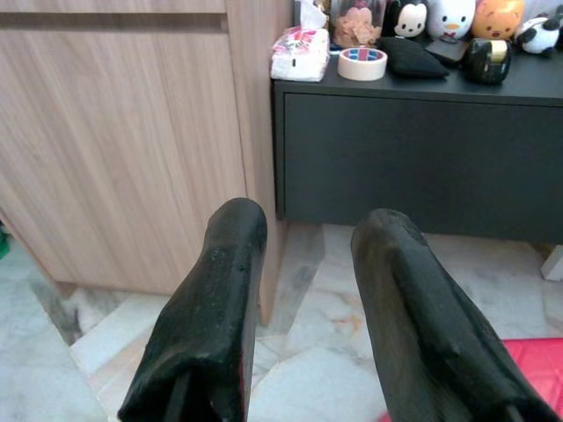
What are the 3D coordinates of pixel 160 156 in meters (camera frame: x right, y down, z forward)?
(-0.199, -0.087, 0.583)

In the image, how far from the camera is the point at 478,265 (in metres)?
1.026

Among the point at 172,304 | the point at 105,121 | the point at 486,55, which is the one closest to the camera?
the point at 172,304

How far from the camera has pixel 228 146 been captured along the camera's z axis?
0.548 meters

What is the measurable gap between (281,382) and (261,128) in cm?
55.8

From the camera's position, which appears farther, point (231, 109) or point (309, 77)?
point (309, 77)

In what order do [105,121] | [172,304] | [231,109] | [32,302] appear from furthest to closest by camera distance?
[32,302]
[105,121]
[231,109]
[172,304]

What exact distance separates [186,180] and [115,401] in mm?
530

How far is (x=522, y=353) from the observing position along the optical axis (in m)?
0.383

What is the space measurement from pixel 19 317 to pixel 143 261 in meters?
0.432

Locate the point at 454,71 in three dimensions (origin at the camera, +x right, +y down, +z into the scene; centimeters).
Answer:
(33.5, -26.8, 68.9)

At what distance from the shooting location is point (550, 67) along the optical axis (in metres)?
0.710

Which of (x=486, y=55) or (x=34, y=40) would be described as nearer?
(x=34, y=40)

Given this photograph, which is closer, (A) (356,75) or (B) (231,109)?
(B) (231,109)

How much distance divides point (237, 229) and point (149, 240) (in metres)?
0.708

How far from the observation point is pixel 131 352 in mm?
848

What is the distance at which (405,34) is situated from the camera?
32.50 inches

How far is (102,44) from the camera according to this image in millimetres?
470

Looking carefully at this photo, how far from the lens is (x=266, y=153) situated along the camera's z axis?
2.177 ft

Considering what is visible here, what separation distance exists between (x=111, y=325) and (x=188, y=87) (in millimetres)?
690

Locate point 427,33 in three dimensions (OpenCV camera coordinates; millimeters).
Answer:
(348, -420, 847)

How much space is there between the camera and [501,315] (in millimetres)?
904

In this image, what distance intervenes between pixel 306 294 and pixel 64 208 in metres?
0.607
